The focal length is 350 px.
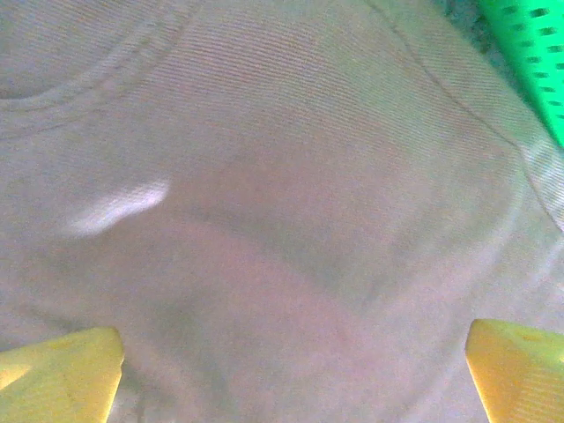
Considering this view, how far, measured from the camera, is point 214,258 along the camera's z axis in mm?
133

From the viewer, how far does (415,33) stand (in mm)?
139

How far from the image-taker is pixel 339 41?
13.2cm

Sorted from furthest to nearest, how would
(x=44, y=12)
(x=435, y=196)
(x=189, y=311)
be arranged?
1. (x=435, y=196)
2. (x=189, y=311)
3. (x=44, y=12)

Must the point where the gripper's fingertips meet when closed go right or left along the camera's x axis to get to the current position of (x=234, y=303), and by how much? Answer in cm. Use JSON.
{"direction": "left", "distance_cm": 2.2}

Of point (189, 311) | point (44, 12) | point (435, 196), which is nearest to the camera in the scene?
point (44, 12)

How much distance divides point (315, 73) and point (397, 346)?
0.422 feet

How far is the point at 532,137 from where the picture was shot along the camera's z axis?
0.16 metres

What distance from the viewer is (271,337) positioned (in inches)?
5.73

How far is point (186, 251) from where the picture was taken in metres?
0.13

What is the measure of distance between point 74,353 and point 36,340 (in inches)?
2.51

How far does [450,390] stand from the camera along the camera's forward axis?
0.18m

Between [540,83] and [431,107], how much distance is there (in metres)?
0.04

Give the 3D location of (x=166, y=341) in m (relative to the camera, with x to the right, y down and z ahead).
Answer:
(-0.046, 0.050, 0.134)

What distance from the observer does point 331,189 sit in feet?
0.46

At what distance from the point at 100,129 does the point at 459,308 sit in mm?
176

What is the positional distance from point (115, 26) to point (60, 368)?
101 millimetres

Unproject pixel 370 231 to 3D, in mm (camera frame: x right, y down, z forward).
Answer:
(36, 8, 150)

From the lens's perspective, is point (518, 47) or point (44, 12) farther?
point (518, 47)

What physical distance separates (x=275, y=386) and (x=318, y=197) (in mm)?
84

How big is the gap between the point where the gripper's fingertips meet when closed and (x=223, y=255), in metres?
0.05

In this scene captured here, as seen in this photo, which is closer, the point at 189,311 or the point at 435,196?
the point at 189,311

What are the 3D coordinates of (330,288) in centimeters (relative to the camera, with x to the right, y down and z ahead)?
(1.9, 3.3, 14.9)

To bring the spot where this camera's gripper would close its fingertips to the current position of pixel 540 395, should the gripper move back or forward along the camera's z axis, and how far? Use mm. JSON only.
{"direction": "back", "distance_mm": 26}

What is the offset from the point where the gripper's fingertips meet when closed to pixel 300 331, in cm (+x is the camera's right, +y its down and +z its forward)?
(0.5, 1.7, 5.6)

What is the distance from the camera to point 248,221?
0.441 feet

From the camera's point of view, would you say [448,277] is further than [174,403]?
Yes
